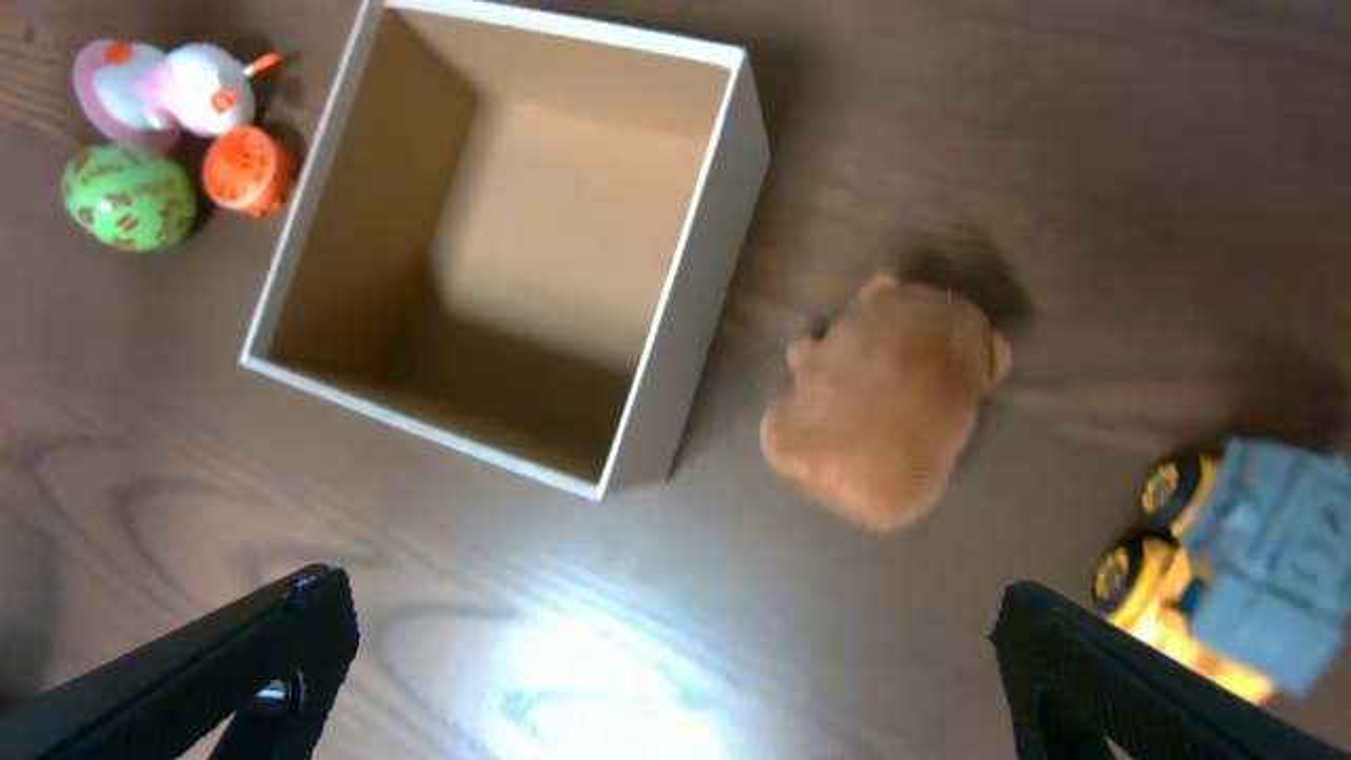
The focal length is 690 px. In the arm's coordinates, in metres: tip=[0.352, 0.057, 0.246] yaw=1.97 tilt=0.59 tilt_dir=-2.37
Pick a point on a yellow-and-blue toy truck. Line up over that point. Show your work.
Yellow-and-blue toy truck: pixel (1235, 560)
Where the gripper would land: (793, 508)
Offset right in the image ~ 0.161 m
Offset up in the image ~ -0.012 m
Image right, in the arm's axes = (cos(yaw), sin(yaw)) = (cos(1.97), sin(1.97)) = (-0.389, 0.921)
Image up, in the arm's axes = (-sin(yaw), cos(yaw)) = (-0.921, -0.389)
Move = offset right * image right + offset up * image up = 0.161 * (-0.389, 0.921) + (-0.012) * (-0.921, -0.389) = (-0.052, 0.153) m
New position = tip + move = (0.352, 0.057) + (-0.052, 0.153) = (0.300, 0.210) m
Distance to move = sqrt((-0.052)**2 + 0.153**2) = 0.162 m
Already lined up (within 0.02 m)? 0.162 >= 0.02, so no
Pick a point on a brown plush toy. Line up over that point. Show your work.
Brown plush toy: pixel (885, 400)
Where the gripper would land: (793, 508)
Offset right in the image ~ 0.040 m
Offset up in the image ~ 0.046 m
Image right, in the arm's axes = (cos(yaw), sin(yaw)) = (cos(1.97), sin(1.97)) = (-0.389, 0.921)
Image up, in the arm's axes = (-sin(yaw), cos(yaw)) = (-0.921, -0.389)
Move = offset right * image right + offset up * image up = 0.040 * (-0.389, 0.921) + 0.046 * (-0.921, -0.389) = (-0.058, 0.019) m
New position = tip + move = (0.352, 0.057) + (-0.058, 0.019) = (0.294, 0.076) m
Distance to move = sqrt((-0.058)**2 + 0.019**2) = 0.061 m
Already lined up (within 0.02 m)? 0.061 >= 0.02, so no
